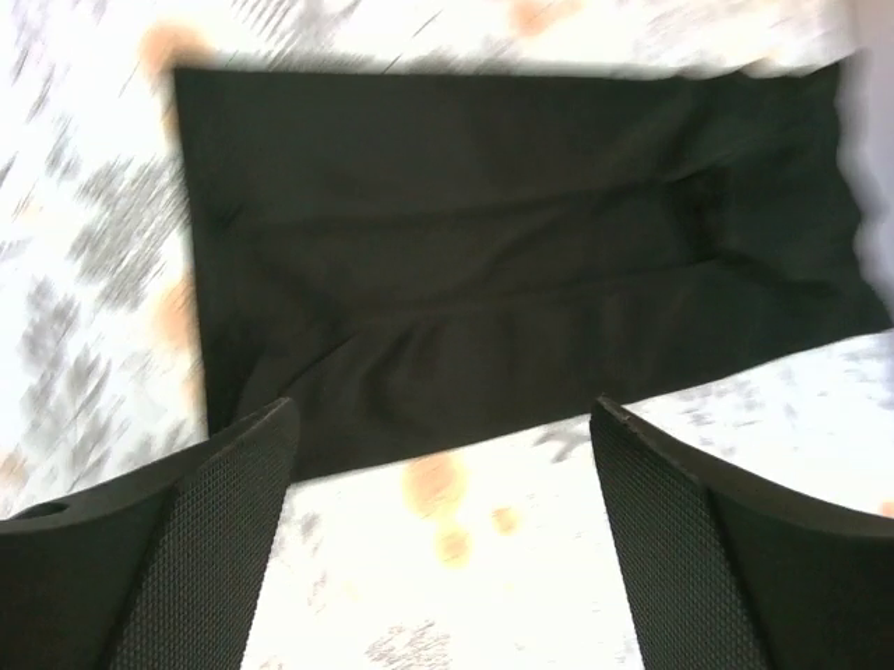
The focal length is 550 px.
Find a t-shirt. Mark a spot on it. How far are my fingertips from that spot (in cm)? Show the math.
Where the fingertips would meet: pixel (442, 411), depth ≈ 14.9 cm
T-shirt: pixel (503, 251), depth ≈ 35.0 cm
Ahead = object depth - fingertip depth = 35.0 - 14.9 = 20.1 cm
Right of the fingertips ≈ 3.7 cm
Down from the fingertips ≈ -7.6 cm
Straight-line distance = √(ahead² + right² + down²) = √(20.1² + 3.7² + (-7.6)²) = 21.8 cm
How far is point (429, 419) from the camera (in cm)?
32.8
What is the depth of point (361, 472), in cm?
31.2
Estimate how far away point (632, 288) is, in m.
0.386
